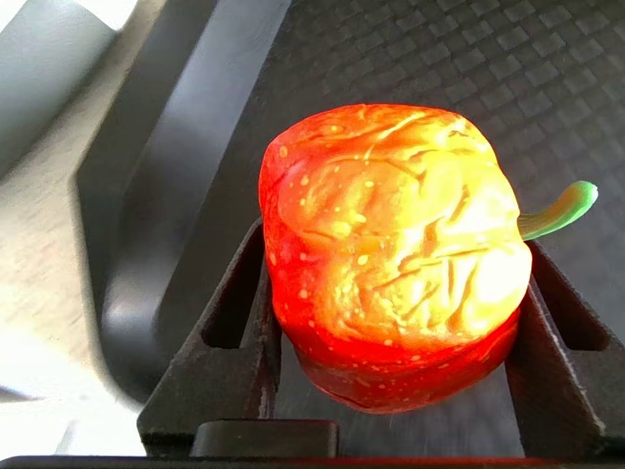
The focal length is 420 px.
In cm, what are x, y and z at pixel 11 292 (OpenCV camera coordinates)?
(-14.2, 2.7, 21.3)

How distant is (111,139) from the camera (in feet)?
0.643

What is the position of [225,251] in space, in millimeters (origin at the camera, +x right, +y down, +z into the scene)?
(-40, 8, 201)

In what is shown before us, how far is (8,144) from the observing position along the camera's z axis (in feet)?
0.711

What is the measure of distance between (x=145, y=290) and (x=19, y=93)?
0.108 metres

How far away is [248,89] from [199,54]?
1.21 inches

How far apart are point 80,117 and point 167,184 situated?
0.074 meters

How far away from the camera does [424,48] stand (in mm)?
196

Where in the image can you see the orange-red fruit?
(390, 254)

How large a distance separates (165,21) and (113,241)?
110 mm

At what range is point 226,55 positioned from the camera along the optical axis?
0.216 metres

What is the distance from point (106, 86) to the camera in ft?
0.763

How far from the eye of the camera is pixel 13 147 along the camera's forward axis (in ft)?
0.717

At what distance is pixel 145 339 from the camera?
196mm

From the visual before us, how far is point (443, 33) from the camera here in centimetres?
19.5
